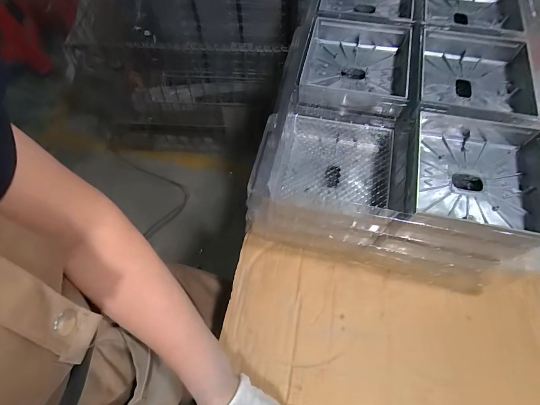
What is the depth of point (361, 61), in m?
0.40
